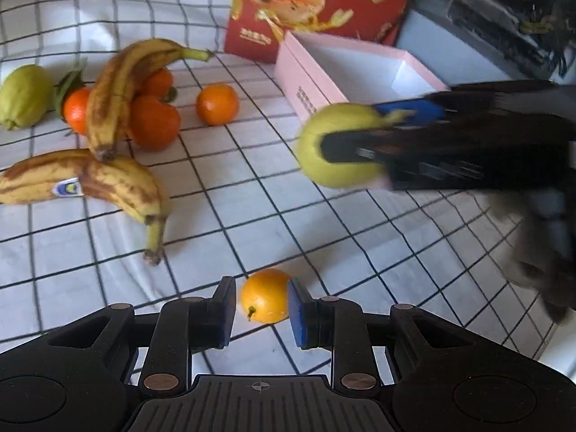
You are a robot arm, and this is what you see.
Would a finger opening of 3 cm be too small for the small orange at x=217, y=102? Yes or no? Yes.
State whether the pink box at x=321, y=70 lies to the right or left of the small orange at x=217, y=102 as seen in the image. Right.
